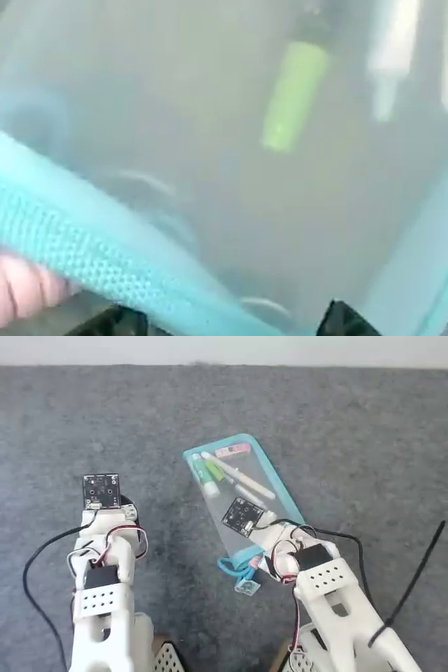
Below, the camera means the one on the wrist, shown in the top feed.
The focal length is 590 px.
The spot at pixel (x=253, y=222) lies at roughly one hundred fifty-six millimetres from the camera.
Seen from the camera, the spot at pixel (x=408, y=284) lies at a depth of one hundred sixty-seven millimetres.
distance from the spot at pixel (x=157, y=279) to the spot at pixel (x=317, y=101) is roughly sixty-six millimetres
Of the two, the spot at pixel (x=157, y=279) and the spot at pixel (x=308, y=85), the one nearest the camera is the spot at pixel (x=157, y=279).
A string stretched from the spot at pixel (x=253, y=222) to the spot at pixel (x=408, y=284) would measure forty-nine millimetres.
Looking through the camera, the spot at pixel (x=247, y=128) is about one hundred fifty-five millimetres away.
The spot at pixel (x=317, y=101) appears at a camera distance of one hundred sixty millimetres.
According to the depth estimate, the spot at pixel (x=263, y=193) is one hundred fifty-six millimetres from the camera.
